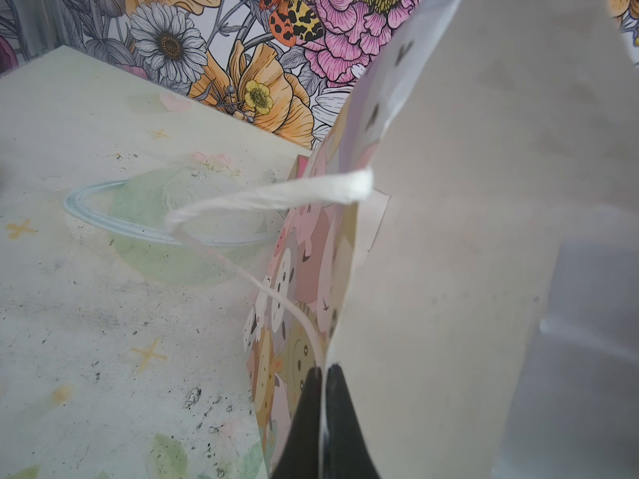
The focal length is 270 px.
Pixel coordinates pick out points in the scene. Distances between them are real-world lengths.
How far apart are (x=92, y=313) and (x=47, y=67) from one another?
0.41 metres

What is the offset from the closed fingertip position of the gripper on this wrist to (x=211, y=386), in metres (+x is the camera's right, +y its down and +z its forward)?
(-0.111, 0.090, 0.180)

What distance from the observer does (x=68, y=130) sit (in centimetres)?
37.5

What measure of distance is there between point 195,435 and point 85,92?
19.35 inches

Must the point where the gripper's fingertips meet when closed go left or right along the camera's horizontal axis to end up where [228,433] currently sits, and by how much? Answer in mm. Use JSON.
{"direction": "left", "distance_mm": 89}

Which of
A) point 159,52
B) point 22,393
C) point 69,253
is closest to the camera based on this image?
point 22,393

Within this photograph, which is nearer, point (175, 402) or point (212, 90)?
point (175, 402)

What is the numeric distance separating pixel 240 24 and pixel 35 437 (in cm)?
53.7

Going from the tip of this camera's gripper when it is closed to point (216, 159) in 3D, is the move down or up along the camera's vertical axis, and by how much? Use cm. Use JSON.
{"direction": "up", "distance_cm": 17.6}

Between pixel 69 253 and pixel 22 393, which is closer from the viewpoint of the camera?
pixel 22 393

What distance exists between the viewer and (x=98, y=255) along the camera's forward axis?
302 millimetres

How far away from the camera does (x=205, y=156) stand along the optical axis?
1.491 feet

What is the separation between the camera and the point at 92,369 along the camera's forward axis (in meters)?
0.25

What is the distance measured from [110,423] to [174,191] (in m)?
0.26

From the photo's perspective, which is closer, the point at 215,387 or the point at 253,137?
the point at 215,387

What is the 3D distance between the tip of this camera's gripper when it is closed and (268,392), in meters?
0.08

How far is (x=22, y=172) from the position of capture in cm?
31.8

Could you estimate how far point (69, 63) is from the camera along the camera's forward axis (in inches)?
17.59

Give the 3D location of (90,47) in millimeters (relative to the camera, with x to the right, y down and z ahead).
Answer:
(-399, -314, 470)

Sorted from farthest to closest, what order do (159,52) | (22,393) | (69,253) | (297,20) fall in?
(159,52) → (297,20) → (69,253) → (22,393)

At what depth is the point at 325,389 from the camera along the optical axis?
8.2 cm

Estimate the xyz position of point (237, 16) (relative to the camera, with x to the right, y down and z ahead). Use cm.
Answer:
(-13.5, -34.4, 43.7)

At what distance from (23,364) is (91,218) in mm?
151

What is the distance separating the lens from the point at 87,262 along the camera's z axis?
29.3 cm

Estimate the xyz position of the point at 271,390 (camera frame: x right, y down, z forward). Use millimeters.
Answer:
(-26, 78, 152)

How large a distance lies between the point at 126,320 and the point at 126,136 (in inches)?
10.87

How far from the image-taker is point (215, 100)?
1.746 feet
